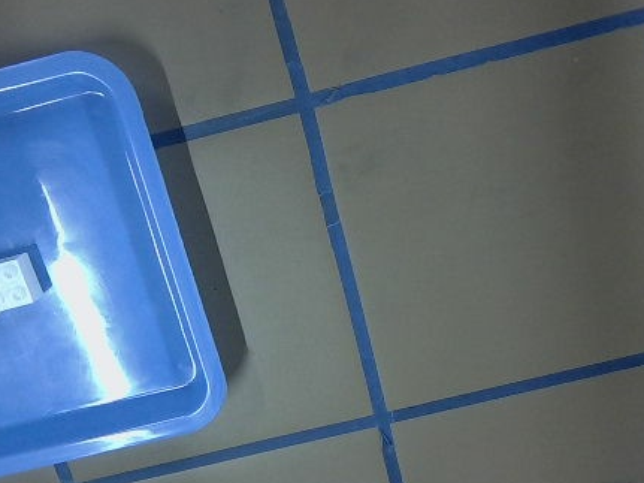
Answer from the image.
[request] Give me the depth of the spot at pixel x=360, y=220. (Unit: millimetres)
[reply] 481 mm
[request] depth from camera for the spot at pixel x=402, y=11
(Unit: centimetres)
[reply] 44.5 cm
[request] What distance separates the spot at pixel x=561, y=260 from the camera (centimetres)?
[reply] 48.9 cm
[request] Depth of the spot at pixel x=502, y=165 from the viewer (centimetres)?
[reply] 47.1 cm
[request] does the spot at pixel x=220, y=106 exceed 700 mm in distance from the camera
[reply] no
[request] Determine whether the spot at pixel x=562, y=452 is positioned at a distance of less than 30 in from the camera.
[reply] yes
